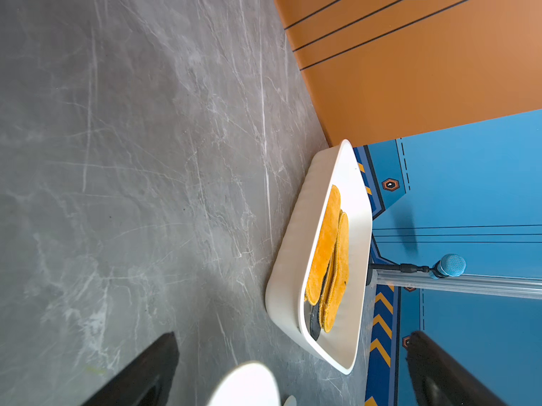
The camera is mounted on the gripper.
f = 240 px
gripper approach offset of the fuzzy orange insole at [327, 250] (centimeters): 26.8
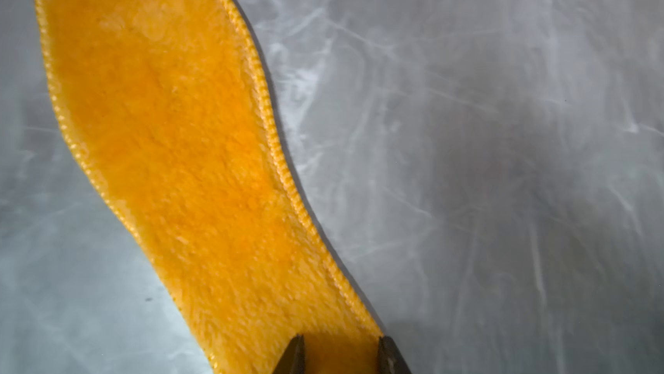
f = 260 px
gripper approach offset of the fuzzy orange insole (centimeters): 4.8
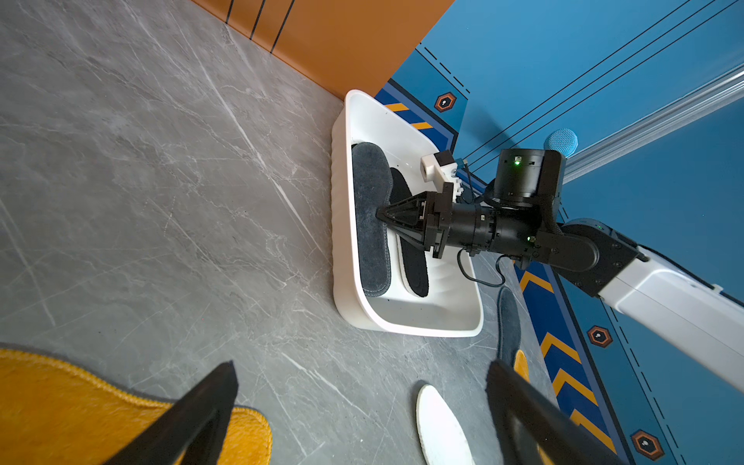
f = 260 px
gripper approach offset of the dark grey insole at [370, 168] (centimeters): 37.6
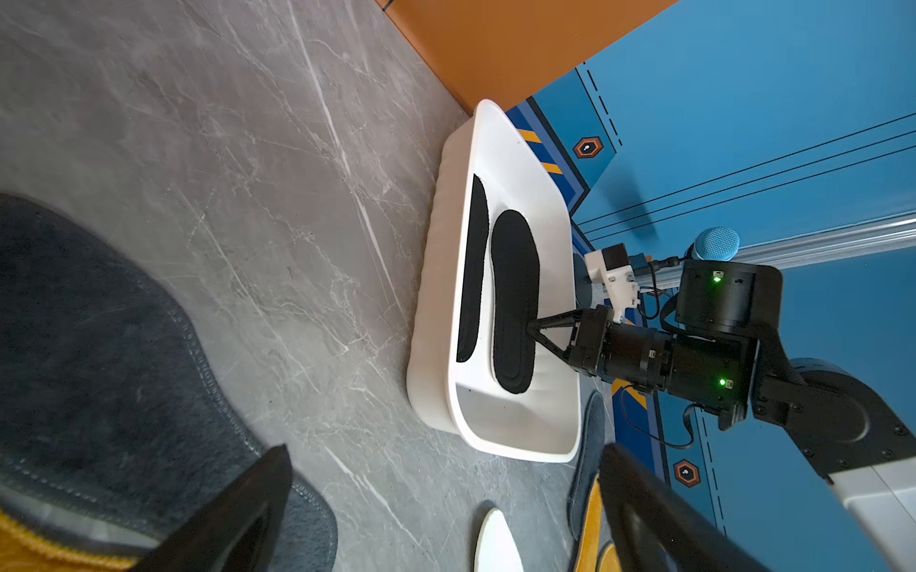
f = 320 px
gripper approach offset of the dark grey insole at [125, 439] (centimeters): 4.3
